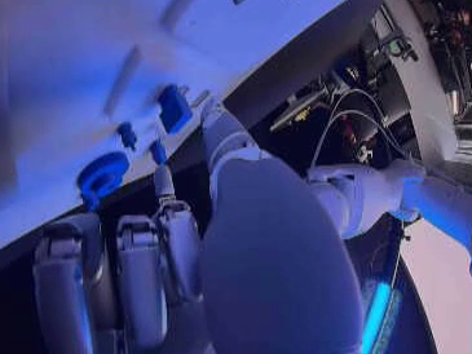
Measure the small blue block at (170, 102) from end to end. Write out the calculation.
Physical span ≈ 3.1 cm
Opposite edges: (165, 89), (181, 128)
Apparent span = √((181 − 165)² + (128 − 89)²) = 42 px
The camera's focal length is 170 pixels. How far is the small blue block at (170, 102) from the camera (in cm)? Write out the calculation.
Depth = focal length × physical span ÷ apparent span = 170 × 3.1 ÷ 42 = 12.5 cm
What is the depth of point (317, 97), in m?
1.187
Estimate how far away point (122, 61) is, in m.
0.082
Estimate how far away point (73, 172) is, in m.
0.137
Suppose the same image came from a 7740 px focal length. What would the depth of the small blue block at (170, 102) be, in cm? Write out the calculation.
Depth = focal length × physical span ÷ apparent span = 7740 × 3.1 ÷ 42 = 571.3 cm
